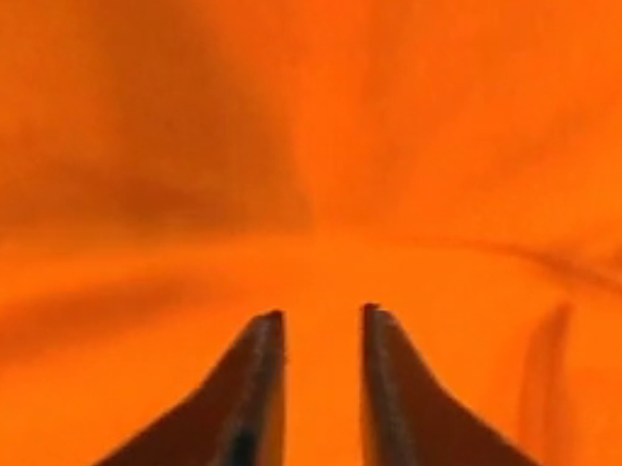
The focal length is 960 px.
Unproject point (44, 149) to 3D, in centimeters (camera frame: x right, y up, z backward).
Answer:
(-4.4, 1.4, -15.8)

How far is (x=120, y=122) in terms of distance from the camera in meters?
0.158

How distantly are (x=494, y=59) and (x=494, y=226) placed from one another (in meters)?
0.034

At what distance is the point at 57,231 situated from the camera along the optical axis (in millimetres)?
167

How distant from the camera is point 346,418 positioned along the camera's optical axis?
19.7 cm

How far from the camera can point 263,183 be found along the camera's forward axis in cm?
17.0

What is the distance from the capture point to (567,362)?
198 millimetres

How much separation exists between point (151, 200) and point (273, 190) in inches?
0.84

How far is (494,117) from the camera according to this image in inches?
6.71

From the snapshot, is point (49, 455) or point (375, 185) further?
point (49, 455)

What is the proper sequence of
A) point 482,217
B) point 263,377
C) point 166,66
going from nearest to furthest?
point 263,377 < point 166,66 < point 482,217

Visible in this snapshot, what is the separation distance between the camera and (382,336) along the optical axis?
0.130 metres

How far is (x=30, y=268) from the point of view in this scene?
17.0 centimetres

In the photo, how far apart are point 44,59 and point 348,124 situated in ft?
0.170

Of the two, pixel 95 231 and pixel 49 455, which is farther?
pixel 49 455

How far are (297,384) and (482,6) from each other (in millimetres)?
83

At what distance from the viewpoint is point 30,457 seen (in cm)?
19.3

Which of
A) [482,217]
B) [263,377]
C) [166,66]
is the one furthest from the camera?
[482,217]

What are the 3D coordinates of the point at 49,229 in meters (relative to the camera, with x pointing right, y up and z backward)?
(-0.045, 0.001, -0.166)

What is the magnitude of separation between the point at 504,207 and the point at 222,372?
0.275 ft

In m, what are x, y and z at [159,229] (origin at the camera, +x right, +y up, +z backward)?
(-0.027, 0.001, -0.171)

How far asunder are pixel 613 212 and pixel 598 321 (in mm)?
24
